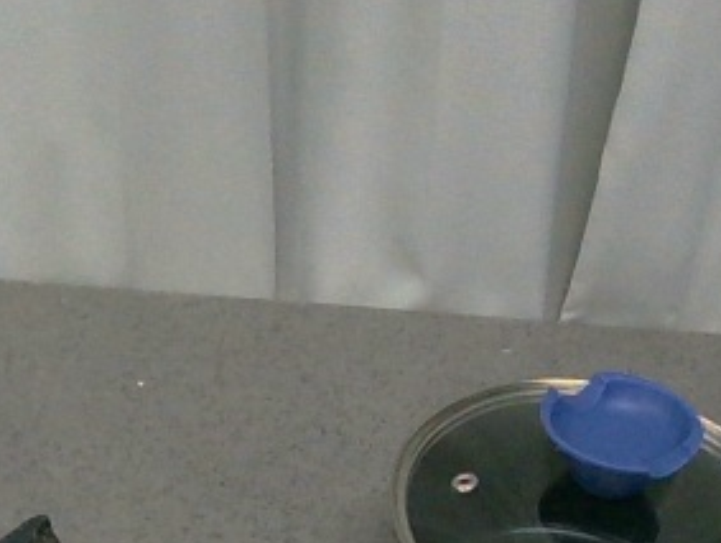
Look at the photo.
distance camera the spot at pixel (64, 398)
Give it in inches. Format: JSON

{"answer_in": 23.9}

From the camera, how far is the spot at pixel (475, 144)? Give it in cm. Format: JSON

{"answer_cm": 64.8}

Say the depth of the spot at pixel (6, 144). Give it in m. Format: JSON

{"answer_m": 0.681}

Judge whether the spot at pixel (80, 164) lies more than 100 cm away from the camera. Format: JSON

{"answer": false}

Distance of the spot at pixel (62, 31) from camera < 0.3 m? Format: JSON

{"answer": false}

